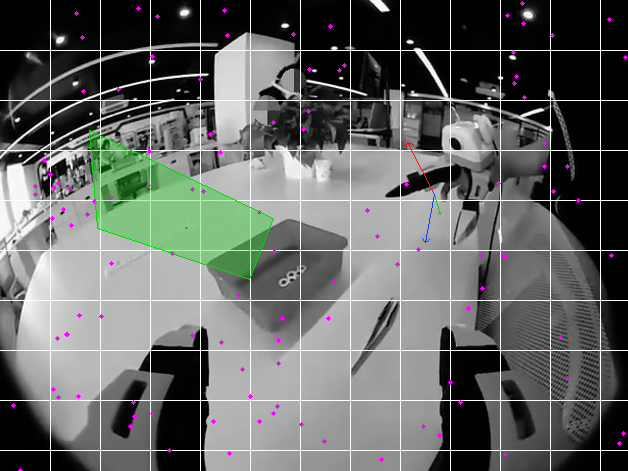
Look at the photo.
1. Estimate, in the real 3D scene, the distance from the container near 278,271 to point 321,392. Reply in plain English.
The Euclidean distance from the container near 278,271 to point 321,392 measures 193 millimetres.
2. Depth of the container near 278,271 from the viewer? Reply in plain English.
The container near 278,271 sits 324 millimetres from the camera.
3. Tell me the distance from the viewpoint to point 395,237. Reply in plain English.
From where the picture was taken, point 395,237 is about 408 millimetres away.
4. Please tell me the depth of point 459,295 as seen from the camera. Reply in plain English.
Point 459,295 sits 258 millimetres from the camera.
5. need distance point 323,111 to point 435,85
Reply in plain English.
Point 435,85 lies at a distance from point 323,111 of about 5657 millimetres.
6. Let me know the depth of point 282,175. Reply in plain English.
Point 282,175 has a depth from the camera of 833 millimetres.
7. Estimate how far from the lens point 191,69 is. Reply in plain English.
Seen from the camera, point 191,69 lies at a depth of 3214 millimetres.
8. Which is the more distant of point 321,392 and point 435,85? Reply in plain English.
From the camera's viewpoint, the farther of point 321,392 and point 435,85 is point 435,85.
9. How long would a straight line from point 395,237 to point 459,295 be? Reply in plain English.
As the crow flies, point 395,237 to point 459,295 is 180 millimetres.
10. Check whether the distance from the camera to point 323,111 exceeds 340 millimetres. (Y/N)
Y
